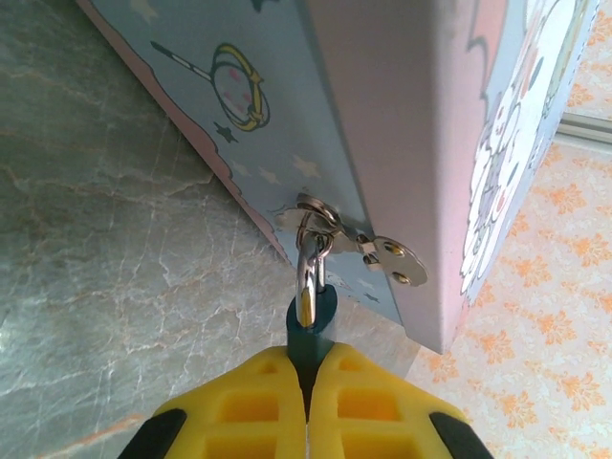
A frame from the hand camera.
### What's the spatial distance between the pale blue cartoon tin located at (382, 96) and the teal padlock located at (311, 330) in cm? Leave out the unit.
5

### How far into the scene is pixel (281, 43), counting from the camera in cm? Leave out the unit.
5

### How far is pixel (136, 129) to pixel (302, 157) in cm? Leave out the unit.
5

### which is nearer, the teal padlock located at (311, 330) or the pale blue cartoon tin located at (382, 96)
pale blue cartoon tin

